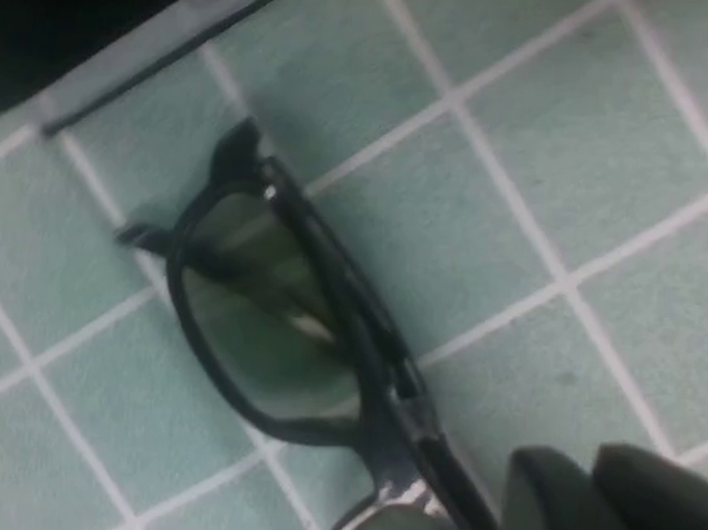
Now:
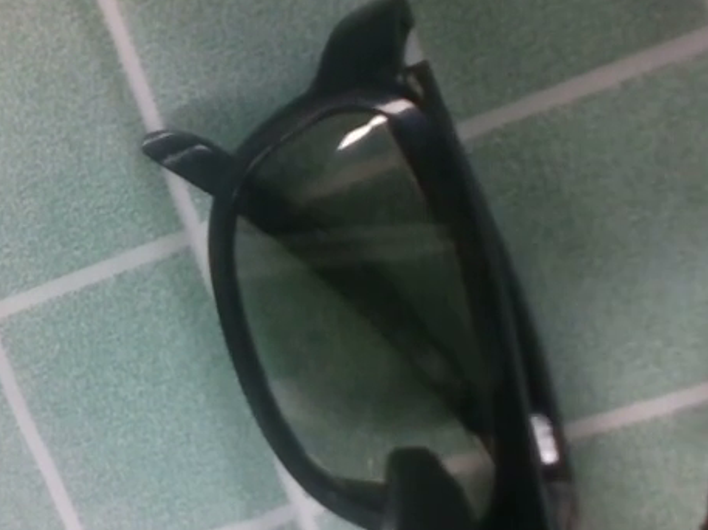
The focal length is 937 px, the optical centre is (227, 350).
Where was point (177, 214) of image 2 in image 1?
[145, 275]
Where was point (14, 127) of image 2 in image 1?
[31, 242]
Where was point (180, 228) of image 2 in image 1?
[149, 283]
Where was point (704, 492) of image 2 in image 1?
[514, 384]
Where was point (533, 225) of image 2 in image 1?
[367, 238]
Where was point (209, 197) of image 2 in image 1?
[164, 259]
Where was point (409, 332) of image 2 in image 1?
[306, 320]
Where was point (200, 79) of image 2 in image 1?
[143, 189]
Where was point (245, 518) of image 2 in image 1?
[229, 465]
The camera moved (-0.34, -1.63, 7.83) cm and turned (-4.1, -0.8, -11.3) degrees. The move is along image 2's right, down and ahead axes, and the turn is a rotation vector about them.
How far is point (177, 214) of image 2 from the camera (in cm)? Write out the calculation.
Match in image 1: (145, 275)
Lens distortion: small
Corrected for the turn = (145, 275) rotated by (4.1, 0.8, 11.3) degrees = (180, 194)
Disparity in y = 194 − 214 = -20 px
Pixels from centre = 194 − 350 = -156 px
Depth = (focal length × move down − pixels from centre × move ahead) / disparity = (937 × (-1.63) − (-156) × 7.83) / (-20) = (-1527.31 − (-1221.48)) / (-20) = -305.83 / (-20) = 15.3 cm
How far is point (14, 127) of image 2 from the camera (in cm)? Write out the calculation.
Match in image 1: (31, 242)
Lens distortion: small
Corrected for the turn = (31, 242) rotated by (4.1, 0.8, 11.3) degrees = (74, 139)
Disparity in x = 74 − 14 = 60 px
Pixels from centre = 74 − 227 = -153 px
Depth = (focal length × move right − pixels from centre × move ahead) / disparity = (937 × (-0.34) − (-153) × 7.83) / 60 = (-318.58 − (-1197.99)) / 60 = 879.41 / 60 = 14.7 cm
